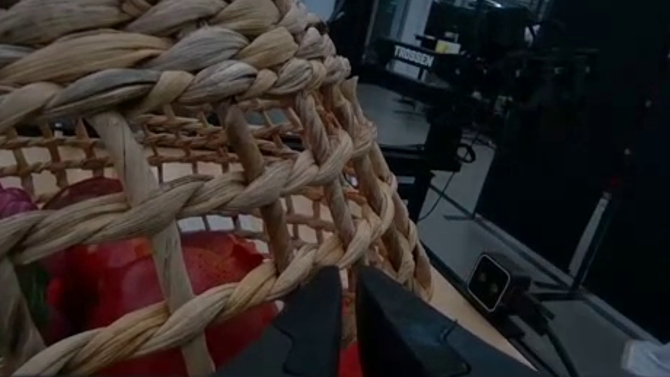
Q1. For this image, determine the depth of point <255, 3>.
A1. 4 in

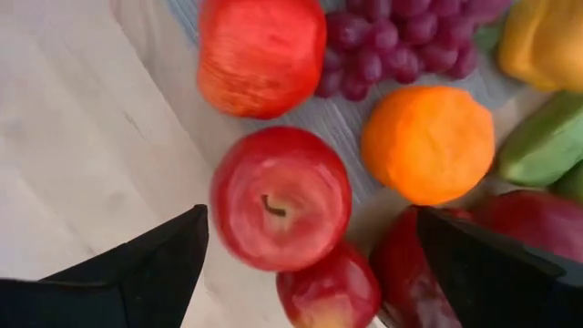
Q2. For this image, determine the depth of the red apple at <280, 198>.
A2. 5 in

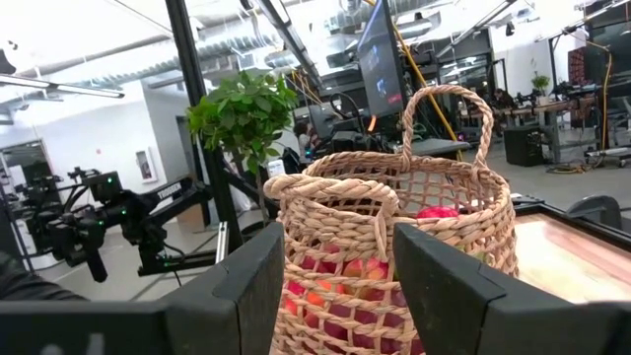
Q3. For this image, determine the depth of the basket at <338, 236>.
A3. 9 in

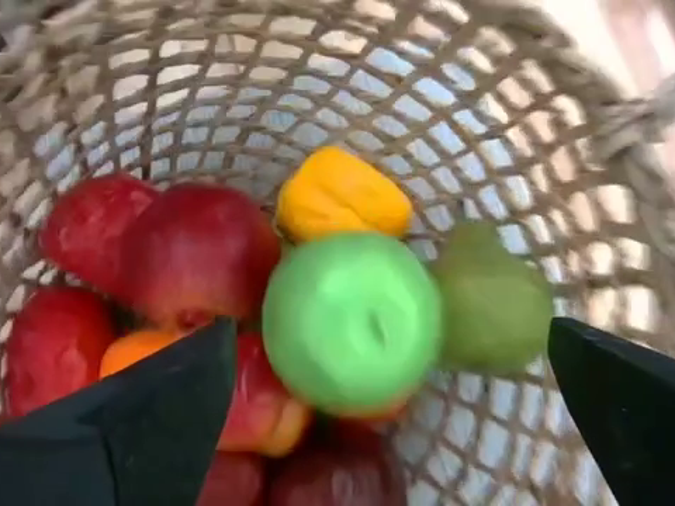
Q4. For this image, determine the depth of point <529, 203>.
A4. 9 in

